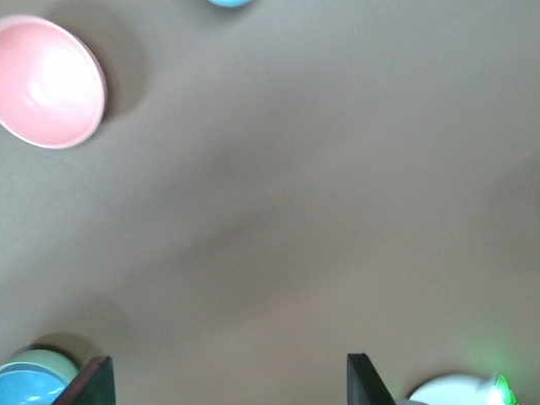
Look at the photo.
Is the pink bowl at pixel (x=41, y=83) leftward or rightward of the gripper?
Left, I think.
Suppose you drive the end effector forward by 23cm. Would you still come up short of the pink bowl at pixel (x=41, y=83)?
yes
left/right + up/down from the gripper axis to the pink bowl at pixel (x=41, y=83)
Shift 23.7cm left and 17.8cm up.
